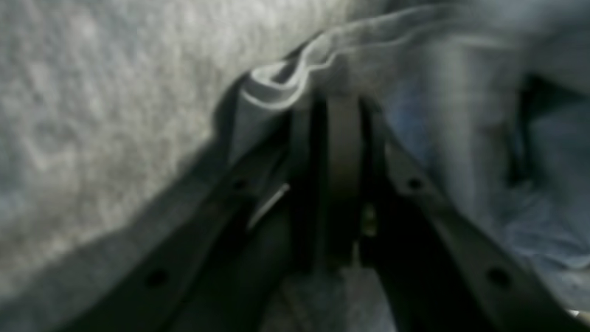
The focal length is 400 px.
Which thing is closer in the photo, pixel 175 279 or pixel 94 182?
pixel 175 279

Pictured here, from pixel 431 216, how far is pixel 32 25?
87 millimetres

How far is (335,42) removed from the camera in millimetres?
113

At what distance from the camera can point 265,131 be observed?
0.10 m

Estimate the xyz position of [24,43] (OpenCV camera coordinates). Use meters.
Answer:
(-0.053, -0.025, 0.083)

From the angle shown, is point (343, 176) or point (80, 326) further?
point (343, 176)

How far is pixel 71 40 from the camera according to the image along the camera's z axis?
8.6cm

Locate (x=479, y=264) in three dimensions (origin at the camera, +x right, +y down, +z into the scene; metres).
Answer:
(0.030, 0.016, 0.063)

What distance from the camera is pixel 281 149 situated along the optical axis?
99 mm

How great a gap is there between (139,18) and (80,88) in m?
0.02

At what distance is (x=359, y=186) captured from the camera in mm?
93

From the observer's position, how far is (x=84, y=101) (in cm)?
8.9

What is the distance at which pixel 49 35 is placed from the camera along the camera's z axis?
8.5cm

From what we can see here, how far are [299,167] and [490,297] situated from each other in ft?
0.16

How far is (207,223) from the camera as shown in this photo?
7.6cm

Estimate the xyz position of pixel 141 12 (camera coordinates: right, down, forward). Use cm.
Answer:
(-3.3, -3.4, 9.0)

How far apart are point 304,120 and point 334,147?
1.2cm

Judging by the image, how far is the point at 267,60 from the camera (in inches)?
4.17

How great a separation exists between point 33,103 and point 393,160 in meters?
0.08
